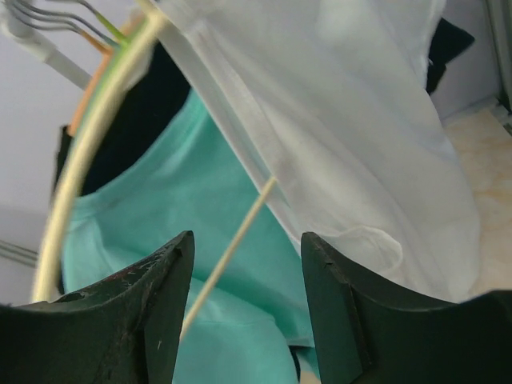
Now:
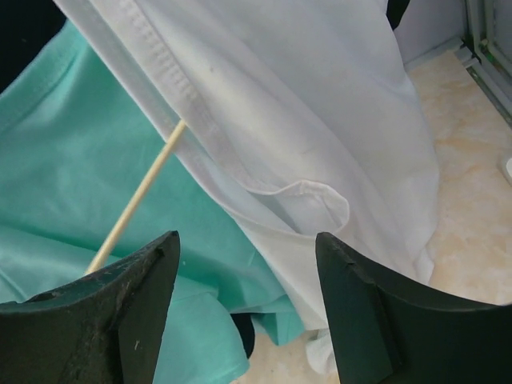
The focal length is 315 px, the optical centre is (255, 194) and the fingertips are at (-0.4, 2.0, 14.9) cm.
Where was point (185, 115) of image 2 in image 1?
[276, 173]
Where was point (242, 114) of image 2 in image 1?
[316, 173]
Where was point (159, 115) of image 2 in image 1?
[257, 173]
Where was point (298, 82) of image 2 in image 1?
[356, 146]
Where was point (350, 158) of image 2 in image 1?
[399, 207]
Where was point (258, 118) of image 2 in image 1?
[327, 176]
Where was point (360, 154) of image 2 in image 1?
[406, 204]
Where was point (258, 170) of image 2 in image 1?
[323, 216]
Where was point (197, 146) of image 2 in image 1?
[280, 197]
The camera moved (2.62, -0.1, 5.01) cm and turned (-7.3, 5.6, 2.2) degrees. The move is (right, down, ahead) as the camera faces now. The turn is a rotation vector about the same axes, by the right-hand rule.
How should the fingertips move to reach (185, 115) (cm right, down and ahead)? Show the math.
In image 1: (276, 173)
Lens distortion: small
Without the rotation = (276, 173) rotated by (7.3, -5.6, -2.2) degrees = (244, 132)
Disparity in x = 244 - 185 = 59 px
Pixels from centre = 244 - 255 = -11 px
Depth = (focal length * move right - pixels from centre * move ahead) / disparity = (315 * 2.62 - (-11) * 5.01) / 59 = (825.3 - (-55.11)) / 59 = 880.41 / 59 = 14.9 cm
Right of the camera = (x - centre x) * depth / focal length = (185 - 255) * 14.9 / 315 = -3.3 cm
Down from the camera = (y - centre y) * depth / focal length = (115 - 194) * 14.9 / 315 = -3.7 cm
From the fingertips = (right, down, depth) - fingertips = (-3.3, -3.7, 14.9) - (-0.4, 2.0, 14.9) = (-2.9, -5.7, 0.0) cm
Would closing now pinch that exact spot? no
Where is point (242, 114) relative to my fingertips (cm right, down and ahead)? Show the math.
In image 1: (316, 173)
Lens distortion: small
Without the rotation = (316, 173) rotated by (7.3, -5.6, -2.2) degrees = (284, 131)
Disparity in x = 284 - 242 = 42 px
Pixels from centre = 284 - 255 = 29 px
Depth = (focal length * move right - pixels from centre * move ahead) / disparity = (315 * 2.62 - 29 * 5.01) / 42 = (825.3 - 145.29) / 42 = 680.01 / 42 = 16.2 cm
Right of the camera = (x - centre x) * depth / focal length = (242 - 255) * 16.2 / 315 = -0.7 cm
Down from the camera = (y - centre y) * depth / focal length = (114 - 194) * 16.2 / 315 = -4.1 cm
From the fingertips = (right, down, depth) - fingertips = (-0.7, -4.1, 16.2) - (-0.4, 2.0, 14.9) = (-0.3, -6.1, 1.3) cm
Would closing now pinch that exact spot? no
